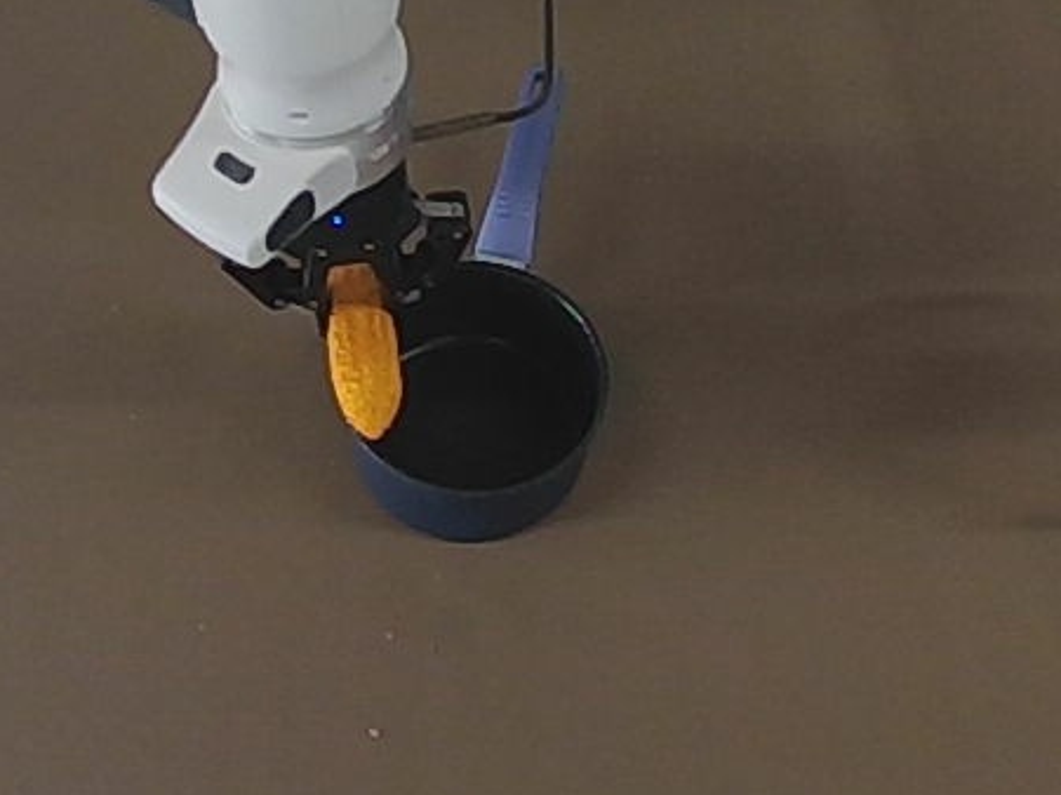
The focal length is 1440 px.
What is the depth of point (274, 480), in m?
0.956
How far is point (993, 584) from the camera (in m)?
0.921
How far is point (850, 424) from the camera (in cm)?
99.1
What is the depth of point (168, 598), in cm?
90.6
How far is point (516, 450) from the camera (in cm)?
97.4
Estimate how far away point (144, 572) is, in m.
0.919
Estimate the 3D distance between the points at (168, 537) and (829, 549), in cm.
42.8
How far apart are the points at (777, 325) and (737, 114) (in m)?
0.199
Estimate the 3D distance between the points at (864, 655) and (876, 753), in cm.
6.1
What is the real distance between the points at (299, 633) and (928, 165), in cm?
59.7
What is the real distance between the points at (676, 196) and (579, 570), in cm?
31.7
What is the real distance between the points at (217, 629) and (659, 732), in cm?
27.7
